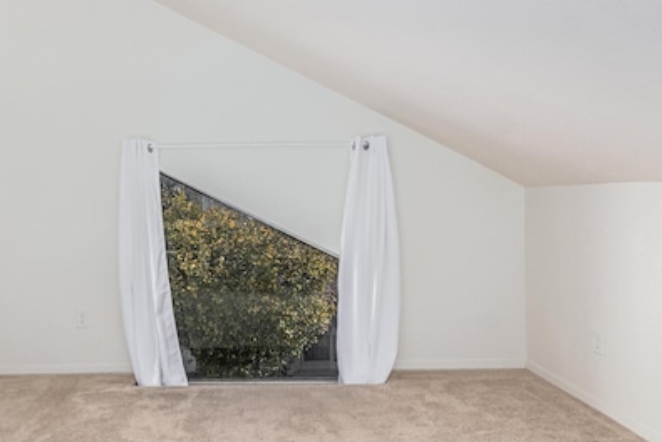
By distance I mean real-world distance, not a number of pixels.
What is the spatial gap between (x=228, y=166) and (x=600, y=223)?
2.20 m

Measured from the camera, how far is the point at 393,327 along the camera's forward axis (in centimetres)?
453

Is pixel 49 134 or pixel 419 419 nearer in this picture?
pixel 419 419

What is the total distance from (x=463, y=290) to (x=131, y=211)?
2185 millimetres

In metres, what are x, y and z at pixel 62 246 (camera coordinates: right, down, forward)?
(-1.73, 0.17, 4.55)

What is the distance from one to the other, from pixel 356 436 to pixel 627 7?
2.37 m

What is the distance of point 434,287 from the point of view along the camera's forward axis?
4809mm

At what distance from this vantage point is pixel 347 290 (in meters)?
4.54

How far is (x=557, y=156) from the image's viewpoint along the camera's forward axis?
3548mm

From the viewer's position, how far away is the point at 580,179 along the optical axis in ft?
12.8

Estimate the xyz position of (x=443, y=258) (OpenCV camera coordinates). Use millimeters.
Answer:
(720, 242, 4813)

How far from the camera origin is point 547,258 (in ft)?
14.8

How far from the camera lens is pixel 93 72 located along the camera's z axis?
4.57m

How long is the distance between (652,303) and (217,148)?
262cm

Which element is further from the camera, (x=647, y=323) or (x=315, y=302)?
(x=315, y=302)

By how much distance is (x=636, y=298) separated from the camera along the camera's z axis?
353 centimetres

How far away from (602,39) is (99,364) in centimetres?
373

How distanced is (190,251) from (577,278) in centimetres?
225

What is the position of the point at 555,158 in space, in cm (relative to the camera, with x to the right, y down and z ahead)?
(107, -30, 360)

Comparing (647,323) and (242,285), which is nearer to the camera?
(647,323)

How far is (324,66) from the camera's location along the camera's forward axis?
3.97 metres
